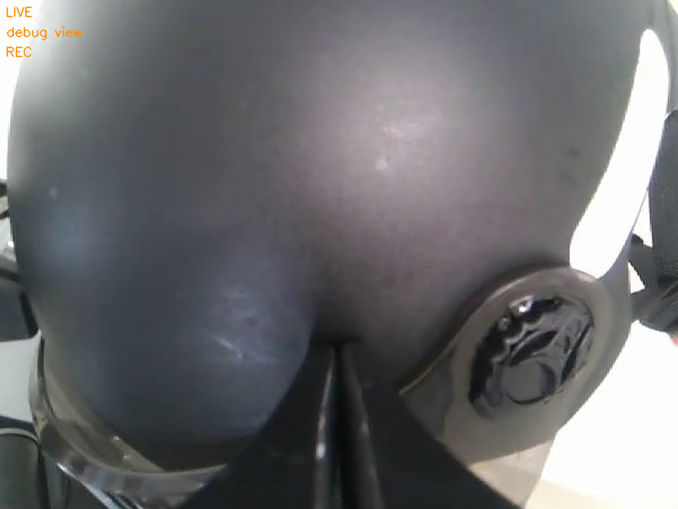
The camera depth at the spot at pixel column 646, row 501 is 14.3 inches.
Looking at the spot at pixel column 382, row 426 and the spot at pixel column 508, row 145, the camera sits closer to the spot at pixel column 382, row 426.
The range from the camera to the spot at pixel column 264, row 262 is 4.3 inches.
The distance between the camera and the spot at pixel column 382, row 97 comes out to 4.1 inches.
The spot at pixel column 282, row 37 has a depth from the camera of 4.0 inches.
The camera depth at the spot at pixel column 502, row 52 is 4.4 inches.
